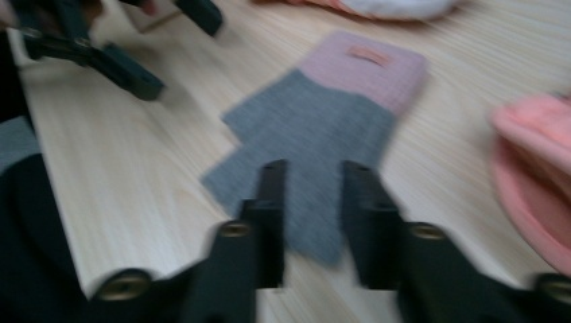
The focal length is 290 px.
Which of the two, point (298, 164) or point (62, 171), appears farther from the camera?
point (62, 171)

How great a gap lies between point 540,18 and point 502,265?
0.20 metres

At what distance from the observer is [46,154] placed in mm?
225

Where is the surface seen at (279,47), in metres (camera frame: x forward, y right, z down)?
(0.247, -0.004, -0.097)

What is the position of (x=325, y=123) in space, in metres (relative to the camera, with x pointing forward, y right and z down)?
(0.182, 0.025, -0.024)

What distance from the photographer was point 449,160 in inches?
6.61

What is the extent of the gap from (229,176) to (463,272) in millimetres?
138

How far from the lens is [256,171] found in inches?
6.84

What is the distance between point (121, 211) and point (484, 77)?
255 millimetres

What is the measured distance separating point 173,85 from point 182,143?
2.61 inches

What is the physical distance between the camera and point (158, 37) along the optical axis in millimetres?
288

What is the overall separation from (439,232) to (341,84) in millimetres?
148

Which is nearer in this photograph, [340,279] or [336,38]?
[340,279]

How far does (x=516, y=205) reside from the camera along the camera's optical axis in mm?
144

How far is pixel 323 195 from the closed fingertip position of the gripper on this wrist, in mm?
50

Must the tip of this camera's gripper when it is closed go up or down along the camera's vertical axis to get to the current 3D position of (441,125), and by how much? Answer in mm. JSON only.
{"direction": "up", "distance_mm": 31}

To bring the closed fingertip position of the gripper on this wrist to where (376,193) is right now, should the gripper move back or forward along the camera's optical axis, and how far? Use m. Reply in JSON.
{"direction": "back", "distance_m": 0.032}

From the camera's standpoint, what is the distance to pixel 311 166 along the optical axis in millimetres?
169

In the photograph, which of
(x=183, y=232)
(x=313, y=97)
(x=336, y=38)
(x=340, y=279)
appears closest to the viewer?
(x=340, y=279)

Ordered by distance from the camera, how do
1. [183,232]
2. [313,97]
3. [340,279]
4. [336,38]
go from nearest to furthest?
[340,279] < [183,232] < [313,97] < [336,38]

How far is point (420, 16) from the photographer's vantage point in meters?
0.22

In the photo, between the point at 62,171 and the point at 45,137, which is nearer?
the point at 62,171

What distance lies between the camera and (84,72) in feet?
0.90

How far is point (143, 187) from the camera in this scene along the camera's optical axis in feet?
0.63

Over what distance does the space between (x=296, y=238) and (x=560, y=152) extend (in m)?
0.12

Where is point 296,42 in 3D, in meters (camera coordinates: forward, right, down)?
(0.248, 0.011, -0.102)

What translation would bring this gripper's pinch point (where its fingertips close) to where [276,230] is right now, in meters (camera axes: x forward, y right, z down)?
(-0.037, -0.011, 0.009)
